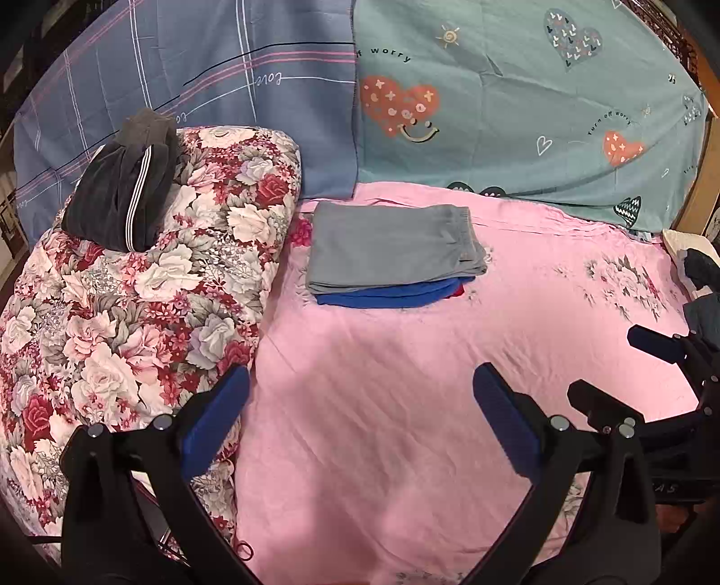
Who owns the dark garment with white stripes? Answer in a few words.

Can't tell from the photo.

Estimate the distance from the camera to the floral quilt roll at pixel (x=134, y=293).

That's 10.2 inches.

how far away is the pink bed sheet at pixel (x=405, y=405) from the camera in this shot

Roughly 12.3 inches.

What's the camera depth reading for the folded blue garment at pixel (x=386, y=296)?

Roughly 15.2 inches.

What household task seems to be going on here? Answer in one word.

Folding

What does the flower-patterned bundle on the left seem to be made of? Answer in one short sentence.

It seems to be made of soft printed fabric.

What's the camera's distance to the surface at (x=296, y=182)?

I'd say 18.4 inches.

